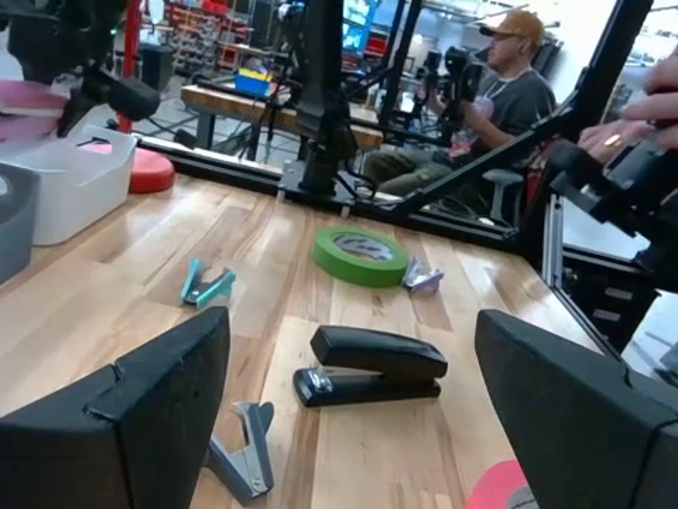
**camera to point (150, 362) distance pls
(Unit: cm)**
7.6 cm.

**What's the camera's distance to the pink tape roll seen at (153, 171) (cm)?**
63.8 cm.

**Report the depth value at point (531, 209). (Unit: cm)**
76.5 cm.

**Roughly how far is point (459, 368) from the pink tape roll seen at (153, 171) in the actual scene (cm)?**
48.4 cm.

